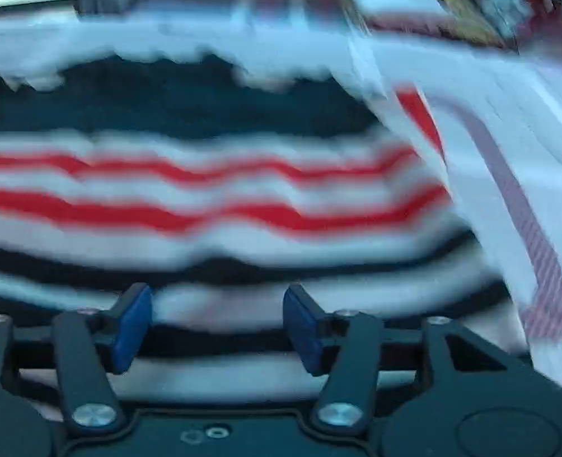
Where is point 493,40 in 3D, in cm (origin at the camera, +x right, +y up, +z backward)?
(71.6, 58.5, -113.0)

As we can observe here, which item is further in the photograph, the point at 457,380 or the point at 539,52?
the point at 539,52

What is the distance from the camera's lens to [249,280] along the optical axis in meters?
0.189

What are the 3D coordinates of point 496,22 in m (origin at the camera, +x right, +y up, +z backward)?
(0.822, 0.725, -1.251)

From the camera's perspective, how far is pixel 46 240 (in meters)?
0.177

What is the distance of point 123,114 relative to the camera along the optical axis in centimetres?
26.1

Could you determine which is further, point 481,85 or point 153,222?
point 481,85

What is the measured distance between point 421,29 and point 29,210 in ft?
4.087

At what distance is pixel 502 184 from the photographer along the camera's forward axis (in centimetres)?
27.4

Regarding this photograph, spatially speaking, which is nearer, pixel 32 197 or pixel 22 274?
pixel 22 274

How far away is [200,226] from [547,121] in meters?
0.369

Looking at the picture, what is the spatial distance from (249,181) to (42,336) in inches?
5.95

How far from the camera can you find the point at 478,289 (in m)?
0.181

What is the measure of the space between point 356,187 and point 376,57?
0.238m

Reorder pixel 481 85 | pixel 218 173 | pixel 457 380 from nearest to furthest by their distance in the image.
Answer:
pixel 457 380 < pixel 218 173 < pixel 481 85

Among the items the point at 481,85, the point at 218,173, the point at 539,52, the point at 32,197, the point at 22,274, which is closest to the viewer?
the point at 22,274

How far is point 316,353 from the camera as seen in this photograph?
0.103 meters

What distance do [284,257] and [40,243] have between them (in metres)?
0.118

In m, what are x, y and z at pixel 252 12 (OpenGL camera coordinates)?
(-0.084, 0.767, -1.339)

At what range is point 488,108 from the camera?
1.170 ft

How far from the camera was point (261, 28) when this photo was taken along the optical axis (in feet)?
1.434

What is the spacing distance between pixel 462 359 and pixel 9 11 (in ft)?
12.932

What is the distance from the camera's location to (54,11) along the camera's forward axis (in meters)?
2.732
